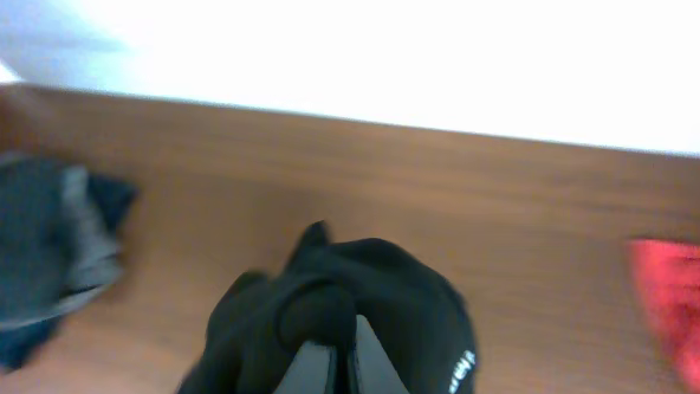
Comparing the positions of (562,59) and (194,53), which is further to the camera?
(194,53)

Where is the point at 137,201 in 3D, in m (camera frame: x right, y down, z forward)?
(-0.360, 0.008, 0.639)

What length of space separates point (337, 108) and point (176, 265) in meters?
0.36

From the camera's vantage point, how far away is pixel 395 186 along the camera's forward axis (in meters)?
0.58

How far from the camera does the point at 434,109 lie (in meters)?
0.59

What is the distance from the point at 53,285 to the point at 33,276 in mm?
27

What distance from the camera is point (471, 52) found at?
1.610ft

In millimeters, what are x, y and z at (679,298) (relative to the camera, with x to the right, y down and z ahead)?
(377, 116, 447)

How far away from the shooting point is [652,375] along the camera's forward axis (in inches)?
16.74

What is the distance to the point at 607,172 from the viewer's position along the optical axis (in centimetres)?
54.6

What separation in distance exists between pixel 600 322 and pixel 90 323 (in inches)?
26.71

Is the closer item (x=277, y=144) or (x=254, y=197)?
(x=254, y=197)

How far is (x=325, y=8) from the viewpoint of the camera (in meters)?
0.49

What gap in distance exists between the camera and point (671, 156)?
0.54 metres

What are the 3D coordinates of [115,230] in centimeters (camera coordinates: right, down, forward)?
(-38.1, 5.4, 61.0)

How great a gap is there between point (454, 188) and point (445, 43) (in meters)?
0.20

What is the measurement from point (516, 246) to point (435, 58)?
0.27m

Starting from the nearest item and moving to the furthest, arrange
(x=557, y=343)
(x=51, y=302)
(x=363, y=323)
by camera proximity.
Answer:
(x=363, y=323) < (x=557, y=343) < (x=51, y=302)

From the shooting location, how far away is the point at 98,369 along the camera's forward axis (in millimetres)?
511

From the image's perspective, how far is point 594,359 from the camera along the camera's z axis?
17.31 inches

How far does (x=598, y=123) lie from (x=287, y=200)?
46.0cm

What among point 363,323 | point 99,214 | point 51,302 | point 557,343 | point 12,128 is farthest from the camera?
point 12,128
